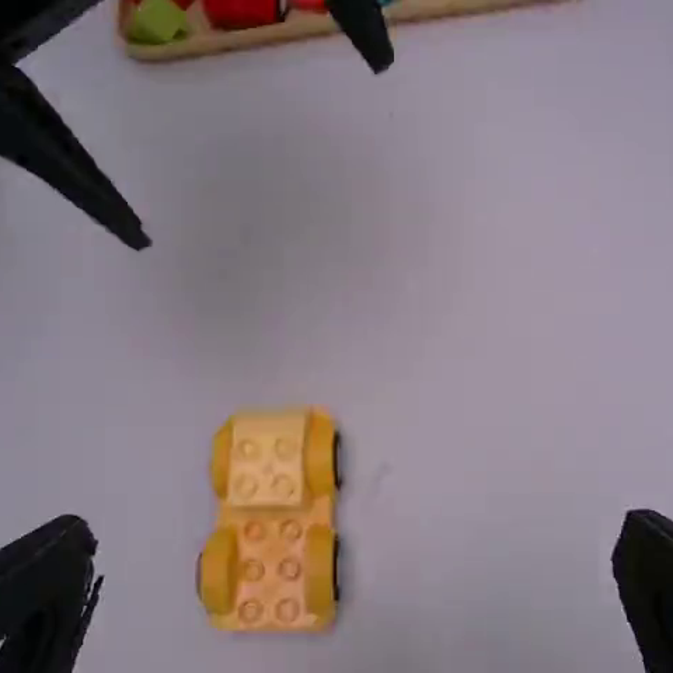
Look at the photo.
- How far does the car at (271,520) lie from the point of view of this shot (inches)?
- The camera is 9.4 in from the car at (271,520).
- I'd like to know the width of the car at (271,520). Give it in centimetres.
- About 5.3 cm across.
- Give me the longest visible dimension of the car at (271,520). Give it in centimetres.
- I make the car at (271,520) about 9.2 cm.
